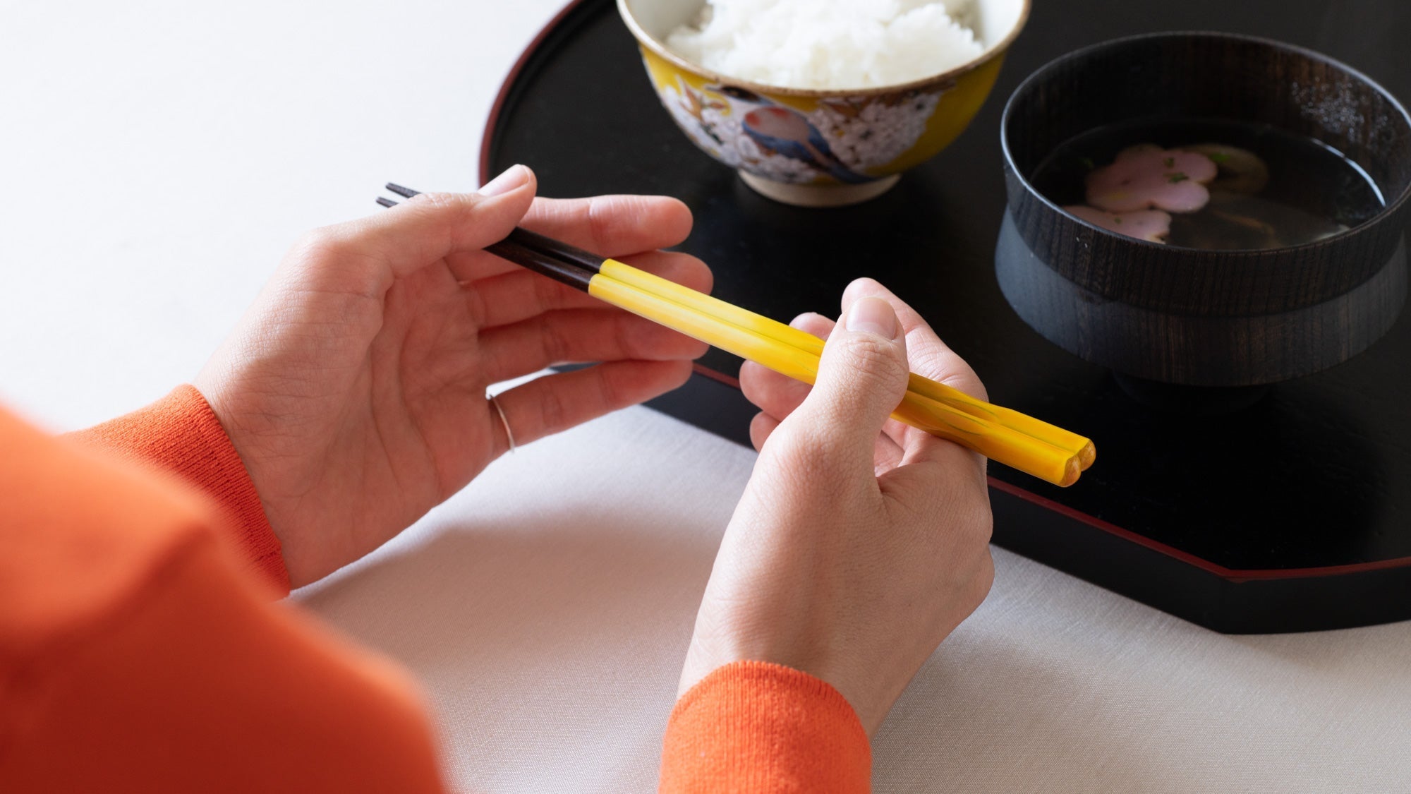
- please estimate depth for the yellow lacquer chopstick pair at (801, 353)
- About 44.8 centimeters from the camera.
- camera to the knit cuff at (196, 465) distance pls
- That's 46.3 centimeters.
